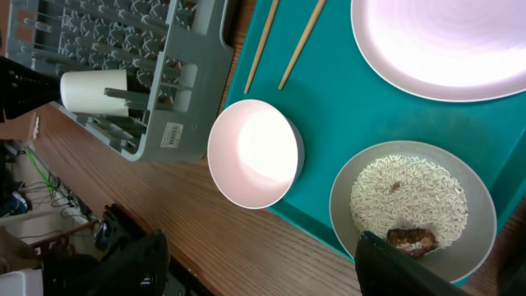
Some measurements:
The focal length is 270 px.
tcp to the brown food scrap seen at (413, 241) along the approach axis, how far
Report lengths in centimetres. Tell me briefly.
10.2cm from the fingertips.

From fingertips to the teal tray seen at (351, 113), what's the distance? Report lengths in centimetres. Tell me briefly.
roughly 22.1cm

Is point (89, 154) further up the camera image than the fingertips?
Yes.

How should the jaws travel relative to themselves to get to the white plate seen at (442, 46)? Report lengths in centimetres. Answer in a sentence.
Travel 16.0cm right, 5.5cm up and 17.9cm forward.

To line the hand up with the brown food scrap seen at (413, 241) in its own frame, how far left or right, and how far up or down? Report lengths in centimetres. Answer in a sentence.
Go 13.1cm right and 9.7cm down.

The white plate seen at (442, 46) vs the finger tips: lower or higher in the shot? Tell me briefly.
The white plate seen at (442, 46) is higher in the shot.

